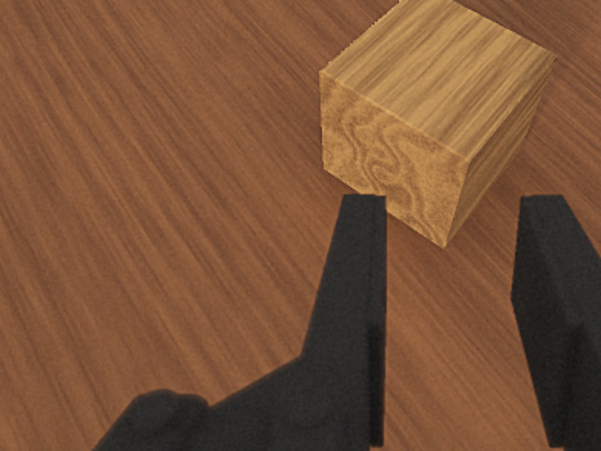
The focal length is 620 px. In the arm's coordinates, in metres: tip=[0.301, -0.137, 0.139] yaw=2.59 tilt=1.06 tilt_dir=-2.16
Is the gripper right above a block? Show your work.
Block: at (430, 110)
Where the gripper would land if it went straight down: (401, 408)
Gap right in the image: about 0.005 m
Gap up in the image: about 0.079 m
Image right, in the arm's axes = (cos(yaw), sin(yaw)) = (cos(2.59), sin(2.59)) = (-0.852, 0.524)
Image up, in the arm's axes = (-sin(yaw), cos(yaw)) = (-0.524, -0.852)
Move = gap right * image right + gap up * image up = 0.005 * (-0.852, 0.524) + 0.079 * (-0.524, -0.852) = (-0.046, -0.065) m
Target = tip + move = (0.301, -0.137) + (-0.046, -0.065) = (0.255, -0.202) m
Distance to move = sqrt((-0.046)^2 + (-0.065)^2) = 0.080 m
Lined up (within 0.02 m)? 0.080 >= 0.02, so no
